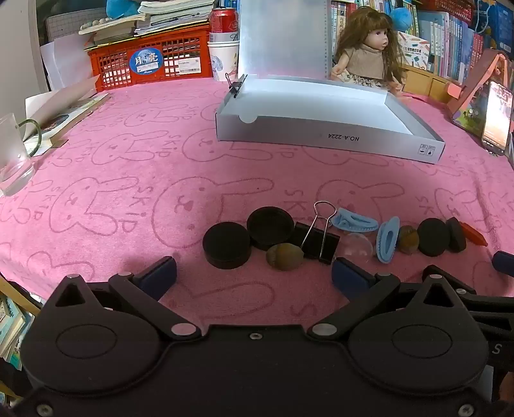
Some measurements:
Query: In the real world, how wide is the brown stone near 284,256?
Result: 25 mm.
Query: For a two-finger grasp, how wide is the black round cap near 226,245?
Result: 32 mm.
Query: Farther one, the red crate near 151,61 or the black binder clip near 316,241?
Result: The red crate.
